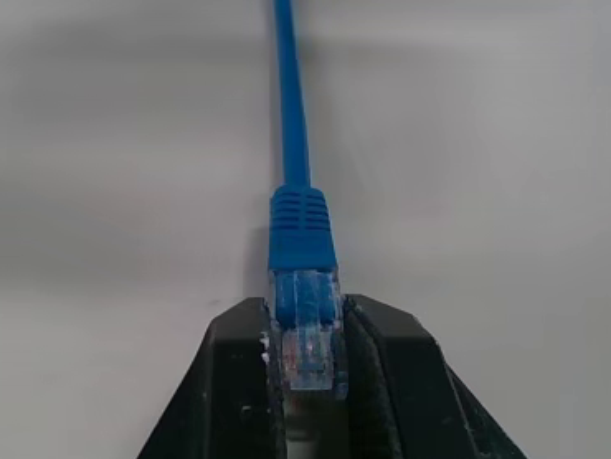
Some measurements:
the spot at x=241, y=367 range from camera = 0.073 m
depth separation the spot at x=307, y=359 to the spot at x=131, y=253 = 0.022 m
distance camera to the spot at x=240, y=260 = 0.112 m
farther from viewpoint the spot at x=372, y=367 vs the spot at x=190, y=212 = The spot at x=190, y=212
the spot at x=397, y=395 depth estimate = 0.070 m
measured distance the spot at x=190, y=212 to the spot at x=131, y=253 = 0.013 m
